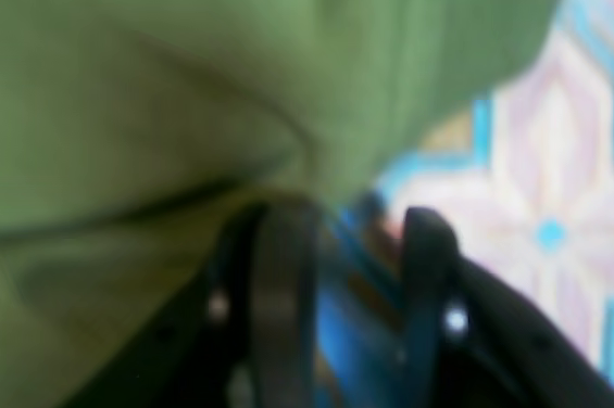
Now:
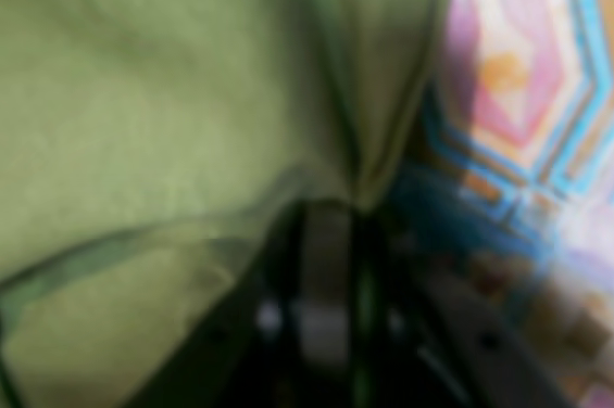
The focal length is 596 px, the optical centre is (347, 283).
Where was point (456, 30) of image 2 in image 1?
hidden
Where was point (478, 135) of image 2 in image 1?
hidden
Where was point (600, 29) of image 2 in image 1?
out of view
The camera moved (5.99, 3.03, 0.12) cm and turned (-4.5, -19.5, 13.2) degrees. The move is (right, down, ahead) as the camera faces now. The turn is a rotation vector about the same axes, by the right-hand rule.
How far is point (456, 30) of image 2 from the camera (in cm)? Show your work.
Match in image 1: hidden, so can't triangulate
Estimated depth ≈ 11.2 cm
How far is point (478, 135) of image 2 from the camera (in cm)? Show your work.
Match in image 1: hidden, so can't triangulate
Estimated depth ≈ 11.7 cm
